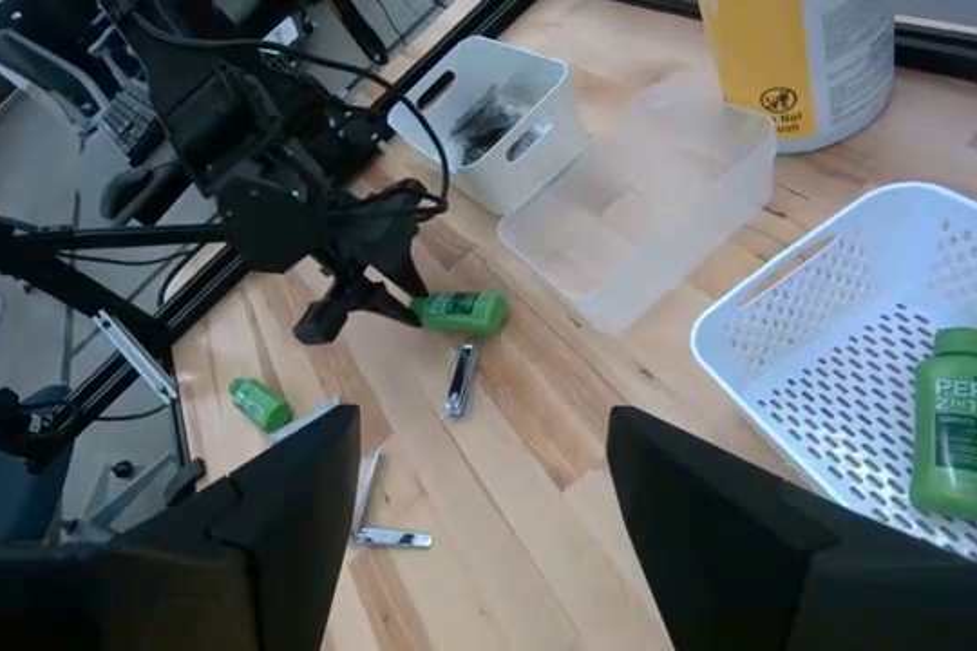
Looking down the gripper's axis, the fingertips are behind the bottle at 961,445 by 150 millimeters.
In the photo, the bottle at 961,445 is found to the right of the gripper.
